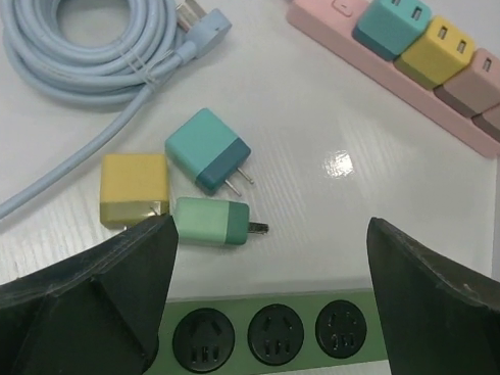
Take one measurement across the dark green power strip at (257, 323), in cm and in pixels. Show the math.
True size ≈ 4.6 cm
Endpoints: (255, 296), (263, 373)
Apparent size = √((263 - 255)² + (373 - 296)²) = 77 px
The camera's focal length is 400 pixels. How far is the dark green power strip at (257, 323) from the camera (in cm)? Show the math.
Depth = focal length × true size / apparent size = 400 × 4.6 / 77 = 23.9 cm
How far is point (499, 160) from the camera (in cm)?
37.1
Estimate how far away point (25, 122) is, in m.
0.26
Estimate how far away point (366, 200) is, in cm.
32.4
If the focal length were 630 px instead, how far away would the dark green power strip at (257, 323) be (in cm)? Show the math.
Depth = focal length × true size / apparent size = 630 × 4.6 / 77 = 37.6 cm
